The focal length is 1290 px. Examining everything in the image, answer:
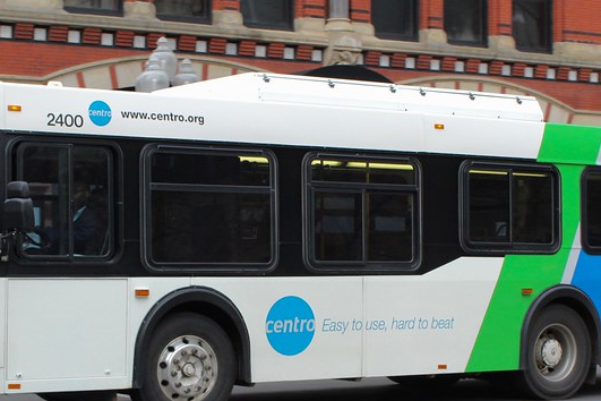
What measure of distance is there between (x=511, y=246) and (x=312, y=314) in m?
2.54

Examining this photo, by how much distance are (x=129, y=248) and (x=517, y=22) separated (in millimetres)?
18126

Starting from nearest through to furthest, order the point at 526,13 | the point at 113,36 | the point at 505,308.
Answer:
the point at 505,308 → the point at 113,36 → the point at 526,13

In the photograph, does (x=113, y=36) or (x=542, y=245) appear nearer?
(x=542, y=245)

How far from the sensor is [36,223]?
1081 cm

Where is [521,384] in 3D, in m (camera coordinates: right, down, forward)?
(2.38, 1.98, 13.90)

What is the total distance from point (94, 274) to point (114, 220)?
51 cm

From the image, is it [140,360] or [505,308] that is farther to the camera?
[505,308]

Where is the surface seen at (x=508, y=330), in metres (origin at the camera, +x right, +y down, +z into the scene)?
(2.19, 1.36, 13.55)

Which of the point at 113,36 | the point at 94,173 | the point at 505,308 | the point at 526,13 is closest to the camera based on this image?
the point at 94,173

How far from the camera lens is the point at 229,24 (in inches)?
936

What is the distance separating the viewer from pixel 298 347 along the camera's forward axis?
1220cm

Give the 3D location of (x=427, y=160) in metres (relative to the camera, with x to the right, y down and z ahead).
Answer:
(1.28, -0.41, 13.04)

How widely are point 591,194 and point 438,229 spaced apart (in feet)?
7.15

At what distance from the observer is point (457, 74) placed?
26325 mm

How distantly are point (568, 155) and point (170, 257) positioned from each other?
16.3ft

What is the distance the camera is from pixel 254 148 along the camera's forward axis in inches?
471

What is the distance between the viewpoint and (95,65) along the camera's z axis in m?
22.2

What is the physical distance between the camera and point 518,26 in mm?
27759

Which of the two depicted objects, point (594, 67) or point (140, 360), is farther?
point (594, 67)

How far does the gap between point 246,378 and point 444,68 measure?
1539 centimetres

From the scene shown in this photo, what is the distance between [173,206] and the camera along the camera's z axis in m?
11.5

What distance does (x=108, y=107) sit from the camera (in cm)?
1118
